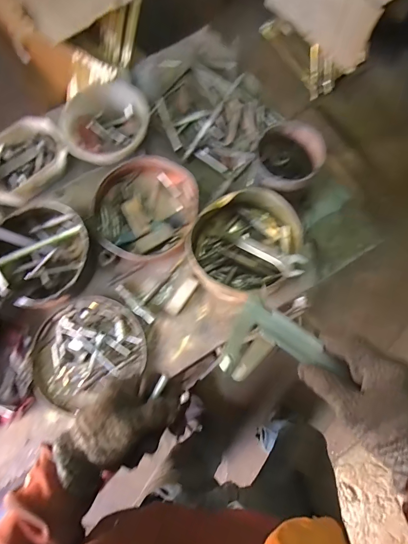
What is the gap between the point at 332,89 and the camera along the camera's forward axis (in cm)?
143.8

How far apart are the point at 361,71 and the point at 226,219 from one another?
46.74 inches

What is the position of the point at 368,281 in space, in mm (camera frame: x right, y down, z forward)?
(676, 39, 1373)

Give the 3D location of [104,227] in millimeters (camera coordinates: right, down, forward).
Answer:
(-194, -86, 654)

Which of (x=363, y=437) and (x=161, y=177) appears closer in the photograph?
(x=363, y=437)

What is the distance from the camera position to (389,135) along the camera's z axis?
4.756ft

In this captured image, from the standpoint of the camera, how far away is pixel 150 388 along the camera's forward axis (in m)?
0.40

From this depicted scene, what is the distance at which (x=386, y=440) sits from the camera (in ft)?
0.98

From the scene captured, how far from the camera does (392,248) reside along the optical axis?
1.34 metres

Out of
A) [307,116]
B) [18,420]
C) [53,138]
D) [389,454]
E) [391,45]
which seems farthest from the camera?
[307,116]

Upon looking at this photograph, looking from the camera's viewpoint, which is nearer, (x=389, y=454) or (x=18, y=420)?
(x=389, y=454)

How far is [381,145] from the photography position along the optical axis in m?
1.48

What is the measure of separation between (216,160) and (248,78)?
0.21 meters

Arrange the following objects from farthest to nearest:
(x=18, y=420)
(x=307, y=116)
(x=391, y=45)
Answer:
(x=307, y=116) > (x=391, y=45) > (x=18, y=420)

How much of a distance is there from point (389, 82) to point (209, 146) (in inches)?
44.49

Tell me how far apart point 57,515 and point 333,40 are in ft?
5.47

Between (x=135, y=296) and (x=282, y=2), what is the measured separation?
1.37 metres

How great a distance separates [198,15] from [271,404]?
1.61 m

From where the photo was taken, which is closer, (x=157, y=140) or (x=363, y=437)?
(x=363, y=437)

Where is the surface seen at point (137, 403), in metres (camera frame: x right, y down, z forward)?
(-0.078, 0.153, 0.389)

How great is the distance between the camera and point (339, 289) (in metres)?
1.41

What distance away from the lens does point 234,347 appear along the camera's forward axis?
646 millimetres

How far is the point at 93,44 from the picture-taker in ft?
4.03
